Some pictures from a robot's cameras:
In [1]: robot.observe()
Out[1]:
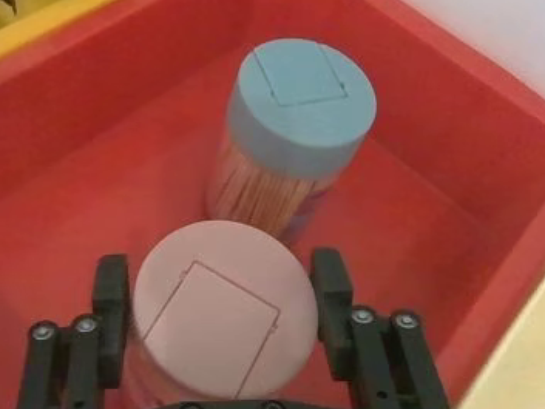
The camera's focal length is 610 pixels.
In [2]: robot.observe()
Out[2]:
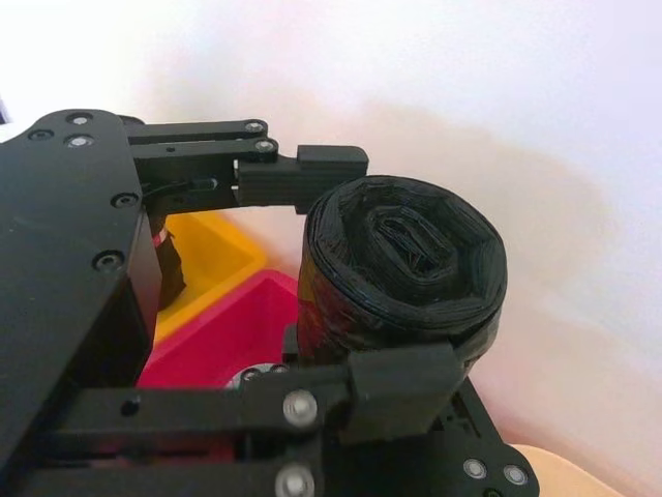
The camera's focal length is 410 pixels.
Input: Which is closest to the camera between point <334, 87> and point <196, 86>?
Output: Point <334, 87>
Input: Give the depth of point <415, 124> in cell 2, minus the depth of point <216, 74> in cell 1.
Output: -8.7 cm
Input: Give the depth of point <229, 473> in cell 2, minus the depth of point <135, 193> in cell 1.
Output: -19.0 cm
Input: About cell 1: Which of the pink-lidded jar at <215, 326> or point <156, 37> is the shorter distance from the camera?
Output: The pink-lidded jar at <215, 326>
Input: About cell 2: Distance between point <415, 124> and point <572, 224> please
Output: 8.9 cm
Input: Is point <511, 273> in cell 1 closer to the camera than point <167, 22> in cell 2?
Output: Yes
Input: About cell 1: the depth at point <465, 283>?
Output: 23.9 cm
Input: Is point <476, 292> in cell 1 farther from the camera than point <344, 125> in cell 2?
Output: No
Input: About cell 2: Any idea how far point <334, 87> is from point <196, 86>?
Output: 12.3 cm
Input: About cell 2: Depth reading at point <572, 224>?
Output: 17.8 cm
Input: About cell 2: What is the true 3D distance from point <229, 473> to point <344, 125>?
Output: 20.5 cm
